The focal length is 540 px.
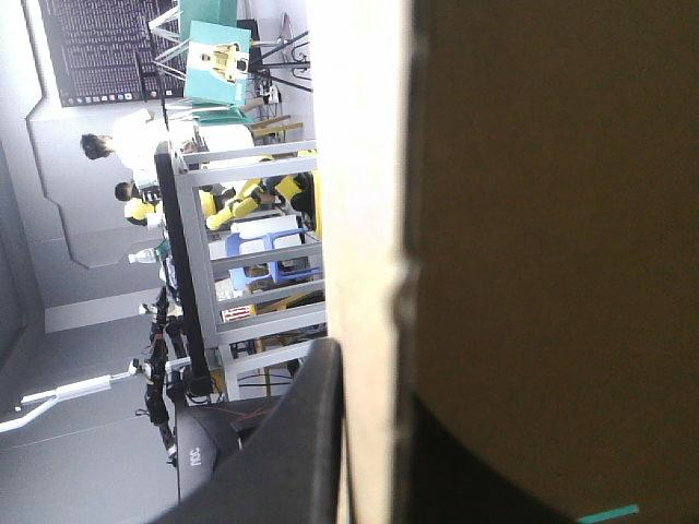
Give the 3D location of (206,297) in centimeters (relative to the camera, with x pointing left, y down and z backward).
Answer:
(41.5, 18.8, -162.6)

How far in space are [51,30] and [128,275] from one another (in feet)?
6.511

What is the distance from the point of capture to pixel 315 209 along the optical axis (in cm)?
315.8

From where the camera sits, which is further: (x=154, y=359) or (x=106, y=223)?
(x=106, y=223)

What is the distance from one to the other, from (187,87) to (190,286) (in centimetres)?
137.8

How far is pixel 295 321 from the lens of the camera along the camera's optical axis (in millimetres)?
1737

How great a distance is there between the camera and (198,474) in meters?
1.317

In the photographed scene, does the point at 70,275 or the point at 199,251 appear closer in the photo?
the point at 199,251

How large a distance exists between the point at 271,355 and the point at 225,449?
445 millimetres

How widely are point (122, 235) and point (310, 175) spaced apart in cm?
225.3

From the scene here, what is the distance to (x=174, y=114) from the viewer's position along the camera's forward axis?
2.871m

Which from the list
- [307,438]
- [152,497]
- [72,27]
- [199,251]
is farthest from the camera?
[72,27]

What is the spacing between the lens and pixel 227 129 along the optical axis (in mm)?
3183

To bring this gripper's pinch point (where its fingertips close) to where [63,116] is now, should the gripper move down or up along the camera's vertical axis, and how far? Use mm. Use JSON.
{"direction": "up", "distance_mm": 939}

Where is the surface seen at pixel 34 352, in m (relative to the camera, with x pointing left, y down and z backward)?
(2.346, 0.886, -4.125)

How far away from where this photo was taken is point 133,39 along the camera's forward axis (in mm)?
4167

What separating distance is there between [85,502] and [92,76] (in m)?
3.002

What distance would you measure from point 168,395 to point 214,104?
5.308ft

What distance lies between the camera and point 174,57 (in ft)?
9.171

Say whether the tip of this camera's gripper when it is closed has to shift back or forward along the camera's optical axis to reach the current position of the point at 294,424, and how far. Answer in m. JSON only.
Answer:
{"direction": "back", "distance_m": 0.038}

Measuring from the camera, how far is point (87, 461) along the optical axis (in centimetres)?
307.4

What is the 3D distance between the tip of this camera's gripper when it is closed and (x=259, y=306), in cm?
199.8

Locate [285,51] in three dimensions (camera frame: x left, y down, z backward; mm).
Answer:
(374, -1155, -3412)

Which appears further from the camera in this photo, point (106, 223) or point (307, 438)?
point (106, 223)

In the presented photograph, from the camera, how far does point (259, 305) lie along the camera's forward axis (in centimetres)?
207.2

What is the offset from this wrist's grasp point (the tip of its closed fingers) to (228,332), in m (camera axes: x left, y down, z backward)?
(0.362, 0.271, -1.557)

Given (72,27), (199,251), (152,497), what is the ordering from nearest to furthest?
1. (199,251)
2. (152,497)
3. (72,27)
